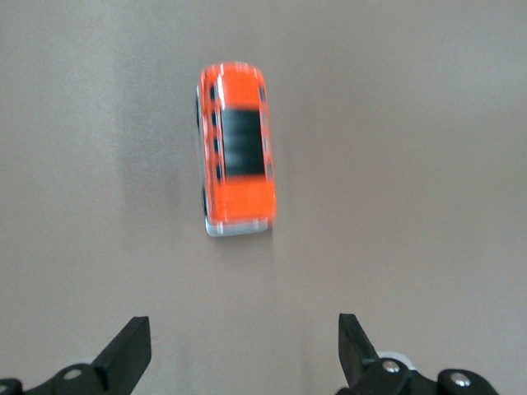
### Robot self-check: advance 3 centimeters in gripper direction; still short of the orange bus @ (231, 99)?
Yes.

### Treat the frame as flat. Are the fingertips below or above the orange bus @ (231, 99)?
Below.

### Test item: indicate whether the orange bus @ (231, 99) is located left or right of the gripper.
Left.

